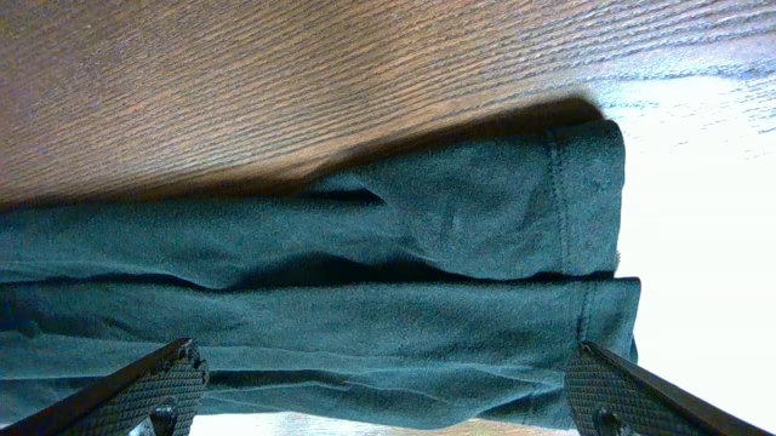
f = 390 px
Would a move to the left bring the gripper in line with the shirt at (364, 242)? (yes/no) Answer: Yes.
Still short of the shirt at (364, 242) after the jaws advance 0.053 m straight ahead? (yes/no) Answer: Yes.
